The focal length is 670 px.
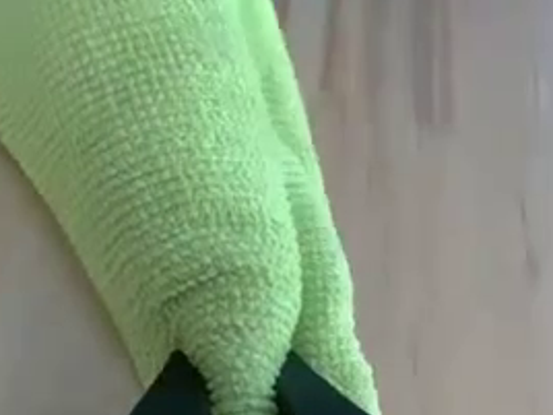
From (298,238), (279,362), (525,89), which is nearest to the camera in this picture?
(279,362)

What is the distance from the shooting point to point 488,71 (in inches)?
5.88

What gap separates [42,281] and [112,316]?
0.52 inches

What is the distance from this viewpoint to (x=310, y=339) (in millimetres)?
112

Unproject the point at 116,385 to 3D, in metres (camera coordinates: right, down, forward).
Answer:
(-0.026, 0.029, 0.104)

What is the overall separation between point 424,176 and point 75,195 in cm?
6.6

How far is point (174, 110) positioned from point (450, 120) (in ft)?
0.19

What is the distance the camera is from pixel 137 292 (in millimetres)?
106

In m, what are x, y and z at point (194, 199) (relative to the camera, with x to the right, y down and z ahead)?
(-0.014, -0.001, 0.111)

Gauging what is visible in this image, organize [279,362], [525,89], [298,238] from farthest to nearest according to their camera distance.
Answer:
[525,89] > [298,238] > [279,362]

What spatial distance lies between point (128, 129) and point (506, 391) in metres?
0.08

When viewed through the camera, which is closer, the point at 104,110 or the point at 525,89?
the point at 104,110

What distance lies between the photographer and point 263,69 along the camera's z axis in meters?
0.13

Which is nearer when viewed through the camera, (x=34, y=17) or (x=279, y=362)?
(x=279, y=362)

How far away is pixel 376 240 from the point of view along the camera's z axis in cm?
12.5

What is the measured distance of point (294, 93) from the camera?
0.13 meters

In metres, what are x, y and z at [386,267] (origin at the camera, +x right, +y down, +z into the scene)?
(0.019, 0.011, 0.123)

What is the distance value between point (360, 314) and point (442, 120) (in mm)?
46

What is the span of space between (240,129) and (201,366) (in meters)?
0.04

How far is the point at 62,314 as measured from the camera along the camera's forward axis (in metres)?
0.11

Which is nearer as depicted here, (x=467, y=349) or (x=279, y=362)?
(x=279, y=362)

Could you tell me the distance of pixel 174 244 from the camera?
10.8cm

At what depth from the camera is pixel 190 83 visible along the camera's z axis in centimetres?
12.0
